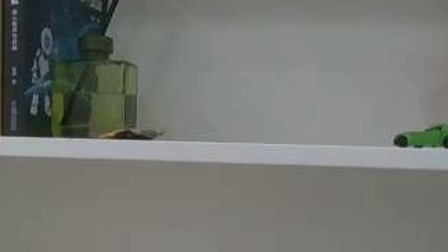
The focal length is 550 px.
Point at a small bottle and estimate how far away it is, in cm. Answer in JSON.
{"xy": [94, 86], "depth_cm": 61.1}
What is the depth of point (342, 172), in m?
0.71
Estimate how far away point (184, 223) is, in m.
0.74
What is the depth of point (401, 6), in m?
0.68
